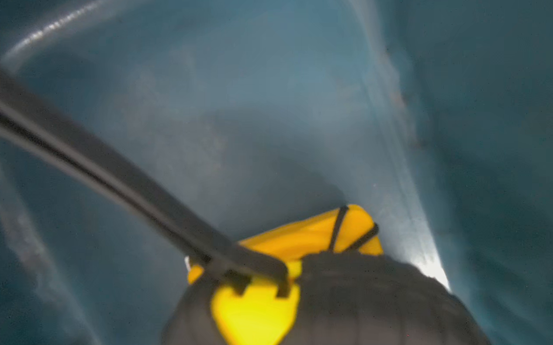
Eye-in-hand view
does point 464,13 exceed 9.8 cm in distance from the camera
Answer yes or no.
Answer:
no
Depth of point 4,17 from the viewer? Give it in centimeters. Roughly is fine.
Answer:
9 cm
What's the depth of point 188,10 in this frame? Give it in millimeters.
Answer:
97 mm
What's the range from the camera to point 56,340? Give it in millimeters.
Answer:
118 mm
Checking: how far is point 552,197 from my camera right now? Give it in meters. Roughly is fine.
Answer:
0.07 m
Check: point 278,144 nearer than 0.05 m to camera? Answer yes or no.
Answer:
no
